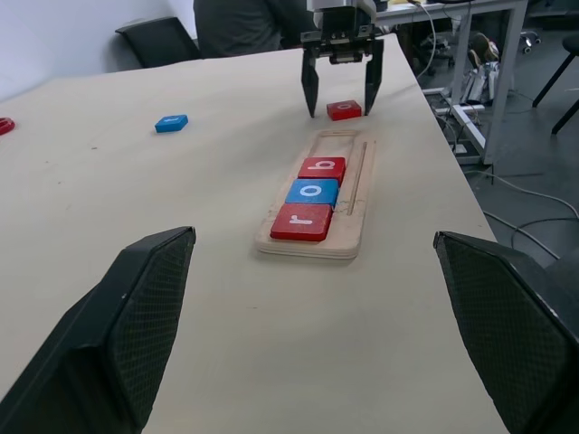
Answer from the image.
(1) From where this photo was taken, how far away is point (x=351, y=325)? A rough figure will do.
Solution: 18 centimeters.
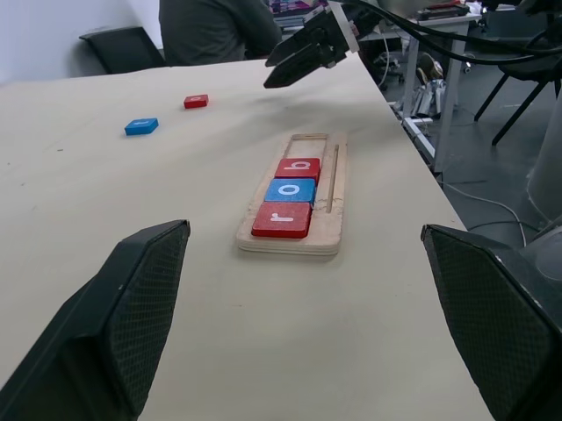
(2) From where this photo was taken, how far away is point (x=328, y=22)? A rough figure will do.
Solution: 35 centimeters.
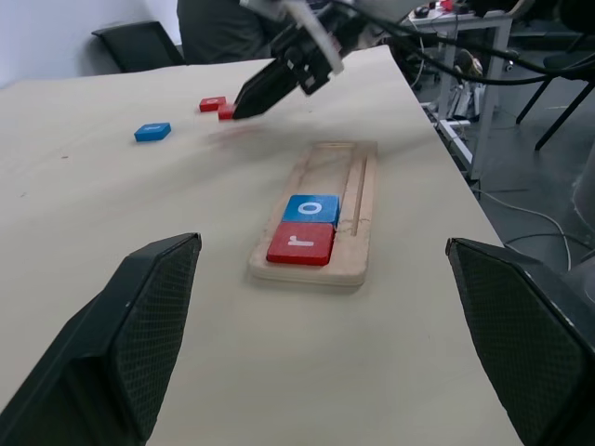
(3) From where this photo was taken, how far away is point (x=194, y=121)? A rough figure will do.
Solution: 43 centimeters.
